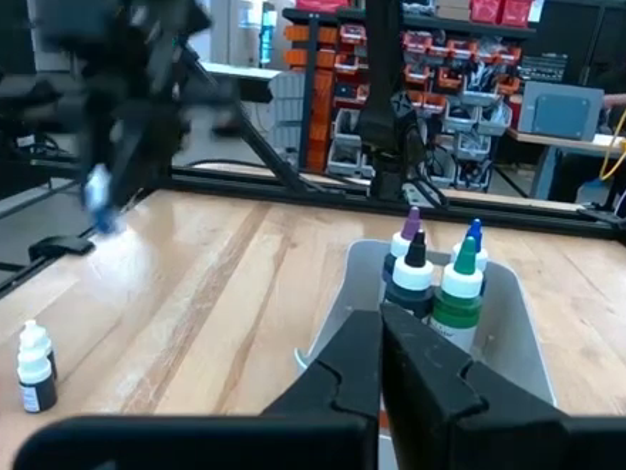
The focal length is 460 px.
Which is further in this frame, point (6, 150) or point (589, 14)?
point (589, 14)

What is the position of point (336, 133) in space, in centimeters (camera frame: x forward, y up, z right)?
(230.8, 50.6, 11.9)

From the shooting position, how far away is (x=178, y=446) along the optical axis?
1.42 inches

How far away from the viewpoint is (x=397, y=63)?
2.037ft

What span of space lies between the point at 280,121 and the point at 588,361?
2.471m

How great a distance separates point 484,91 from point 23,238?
2.316m

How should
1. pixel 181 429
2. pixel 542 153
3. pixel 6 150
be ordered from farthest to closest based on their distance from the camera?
pixel 542 153, pixel 6 150, pixel 181 429

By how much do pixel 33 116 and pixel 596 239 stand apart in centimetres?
72.7

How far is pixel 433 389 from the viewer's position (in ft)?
0.216

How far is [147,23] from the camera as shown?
338 mm

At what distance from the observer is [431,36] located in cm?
210.7

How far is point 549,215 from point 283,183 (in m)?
0.427

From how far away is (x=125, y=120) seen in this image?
13.09 inches

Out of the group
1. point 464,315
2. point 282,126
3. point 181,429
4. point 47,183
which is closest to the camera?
point 181,429

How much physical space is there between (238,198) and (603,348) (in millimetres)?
513

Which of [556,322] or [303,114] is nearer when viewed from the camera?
[556,322]

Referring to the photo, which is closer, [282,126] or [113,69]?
[113,69]

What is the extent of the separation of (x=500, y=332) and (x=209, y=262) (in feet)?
1.018

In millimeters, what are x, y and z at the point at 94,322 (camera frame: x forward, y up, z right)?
(399, -74, -185)

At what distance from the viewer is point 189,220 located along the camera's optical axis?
2.042 feet

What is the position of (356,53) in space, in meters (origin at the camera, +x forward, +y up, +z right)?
(2.248, 0.881, 0.212)

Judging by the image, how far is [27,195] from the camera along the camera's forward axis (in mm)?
2861

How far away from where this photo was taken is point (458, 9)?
6.742 feet
